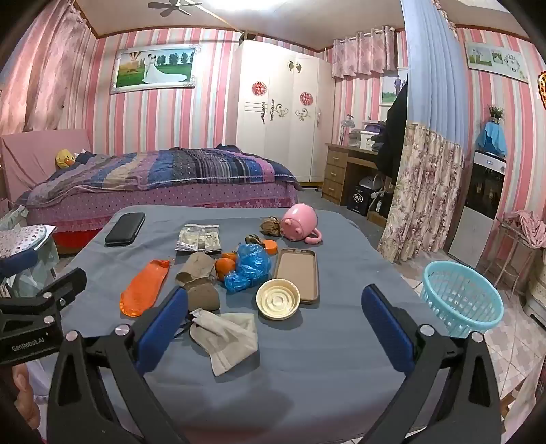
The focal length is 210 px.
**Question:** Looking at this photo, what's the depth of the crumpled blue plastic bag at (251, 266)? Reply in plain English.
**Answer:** 1.1 ft, roughly.

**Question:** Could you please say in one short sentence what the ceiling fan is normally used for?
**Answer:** It is normally used to move air around and keep a room cool.

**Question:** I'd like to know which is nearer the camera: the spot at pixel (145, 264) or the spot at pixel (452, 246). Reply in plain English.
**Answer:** The spot at pixel (145, 264) is closer.

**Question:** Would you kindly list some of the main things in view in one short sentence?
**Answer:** There is a grey table with assorted small items on it, a bed, a white wardrobe, curtains, framed pictures and black gripper parts.

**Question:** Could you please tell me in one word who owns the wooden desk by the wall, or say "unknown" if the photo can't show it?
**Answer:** Unknown

